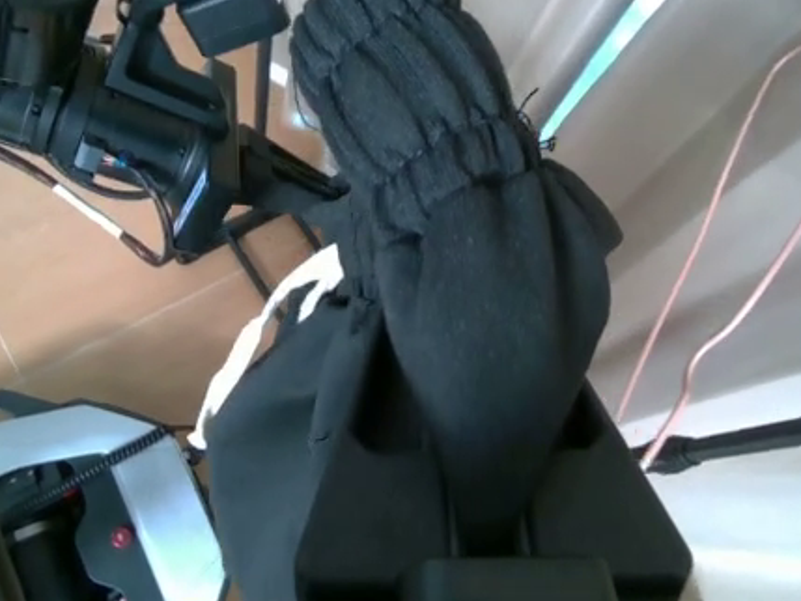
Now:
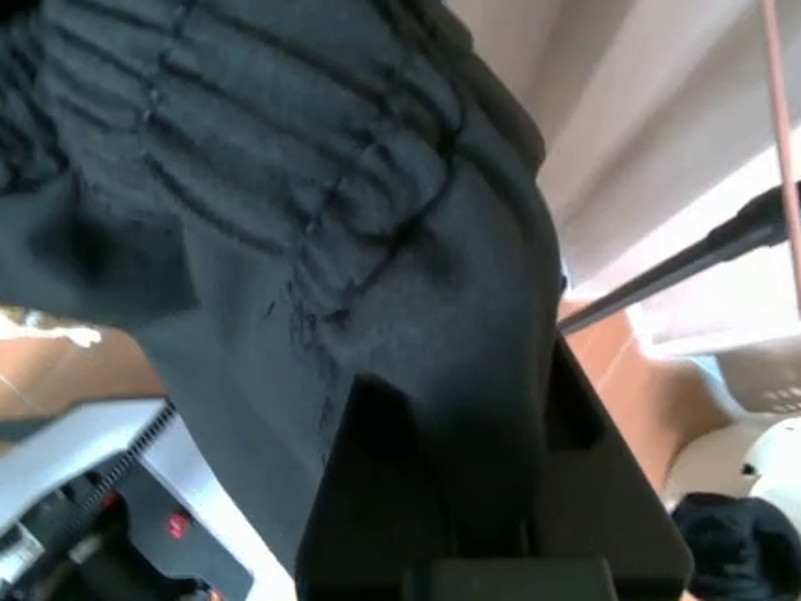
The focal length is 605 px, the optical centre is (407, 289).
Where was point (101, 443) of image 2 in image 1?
[86, 443]
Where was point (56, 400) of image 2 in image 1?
[54, 391]
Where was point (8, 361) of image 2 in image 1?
[21, 340]
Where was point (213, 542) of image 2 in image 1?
[145, 563]
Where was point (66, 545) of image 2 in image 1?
[14, 522]
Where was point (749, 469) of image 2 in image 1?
out of view
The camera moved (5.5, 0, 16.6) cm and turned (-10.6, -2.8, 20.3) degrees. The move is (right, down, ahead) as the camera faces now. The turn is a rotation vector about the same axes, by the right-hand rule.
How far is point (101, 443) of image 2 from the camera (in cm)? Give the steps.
Match in image 1: (86, 443)
Lens distortion: small
Corrected for the turn = (86, 443) rotated by (10.6, 2.8, -20.3) degrees = (184, 417)
Shift in x = 184 − 101 = 83 px
Pixels from centre = 184 − 407 = -223 px
Depth = (focal length × move right − pixels from centre × move ahead) ÷ shift = (605 × 5.5 − (-223) × 16.6) ÷ 83 = (3327.5 − (-3701.8)) ÷ 83 = 7029.3 ÷ 83 = 84.7 cm
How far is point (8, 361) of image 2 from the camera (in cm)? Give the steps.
Match in image 1: (21, 340)
Lens distortion: small
Corrected for the turn = (21, 340) rotated by (10.6, 2.8, -20.3) degrees = (88, 350)
Shift in x = 88 − 8 = 80 px
Pixels from centre = 88 − 407 = -319 px
Depth = (focal length × move right − pixels from centre × move ahead) ÷ shift = (605 × 5.5 − (-319) × 16.6) ÷ 80 = (3327.5 − (-5295.4)) ÷ 80 = 8622.9 ÷ 80 = 107.8 cm
